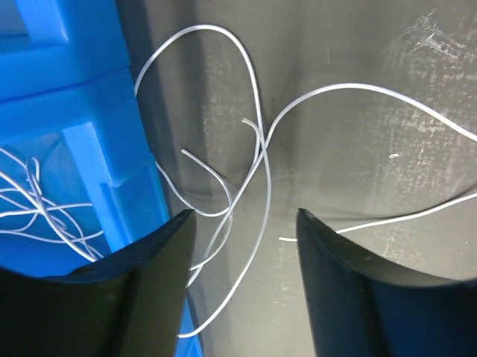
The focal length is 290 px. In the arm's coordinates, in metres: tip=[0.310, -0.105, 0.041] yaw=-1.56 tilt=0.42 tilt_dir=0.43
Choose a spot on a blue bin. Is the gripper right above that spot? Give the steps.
Blue bin: pixel (70, 113)
Where the gripper would land: (252, 190)
Gap right in the picture ≈ -0.051 m
Gap up in the picture ≈ 0.063 m
Picture right, in the arm's axes = (cos(yaw), sin(yaw)) = (cos(-1.56), sin(-1.56)) = (0.011, -1.000)
Picture up, in the arm's axes = (-sin(yaw), cos(yaw)) = (1.000, 0.011)
Move = gap right × picture right + gap up × picture up = -0.051 × (0.011, -1.000) + 0.063 × (1.000, 0.011) = (0.062, 0.052) m
Target = tip + move = (0.310, -0.105) + (0.062, 0.052) = (0.372, -0.053) m
Length of the move = √(0.062² + 0.052²) = 0.081 m
Lined up (within 0.02 m)? 0.081 ≥ 0.02, so no
